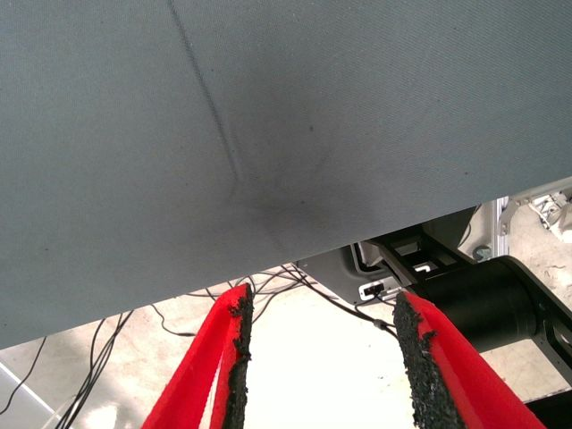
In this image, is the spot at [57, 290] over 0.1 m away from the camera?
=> Yep
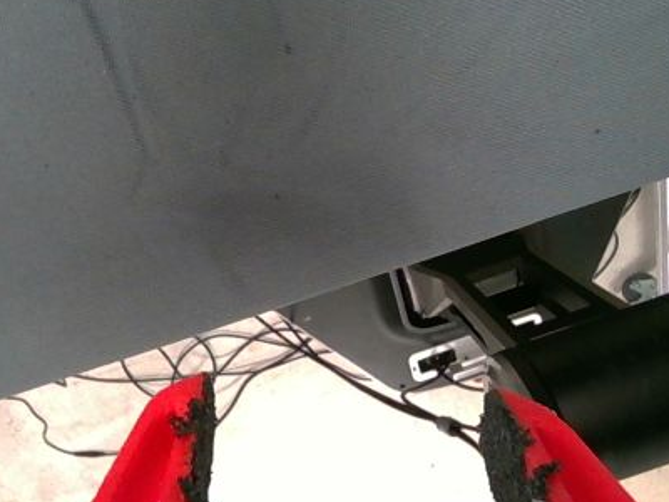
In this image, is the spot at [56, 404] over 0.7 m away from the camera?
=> Yep
